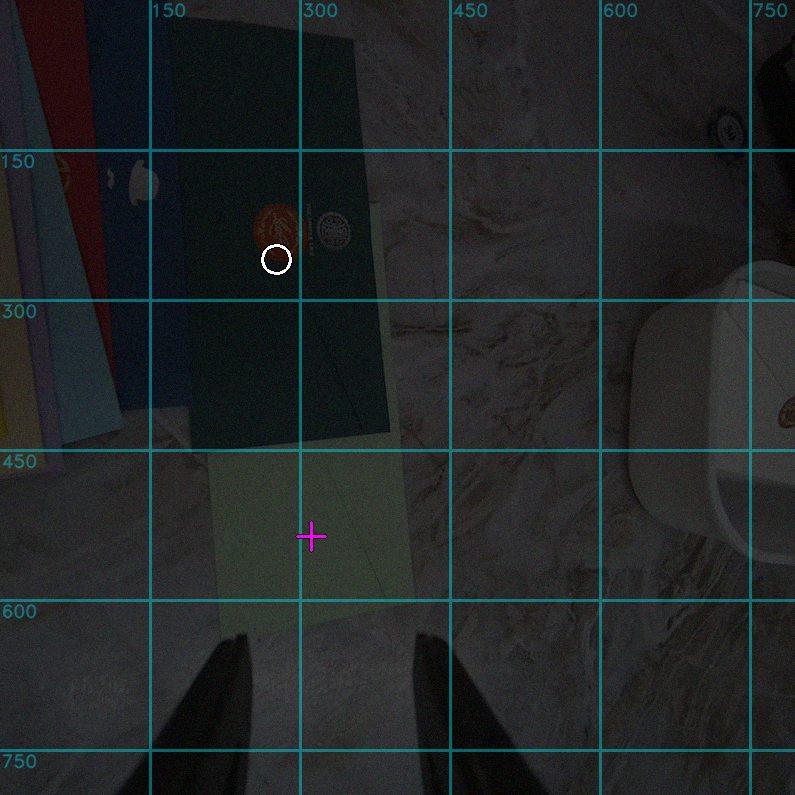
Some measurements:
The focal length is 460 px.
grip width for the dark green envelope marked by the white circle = 10.5 cm
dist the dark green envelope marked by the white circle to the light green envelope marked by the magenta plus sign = 14.4 cm
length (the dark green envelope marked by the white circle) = 22.0 cm
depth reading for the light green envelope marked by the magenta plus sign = 25.3 cm
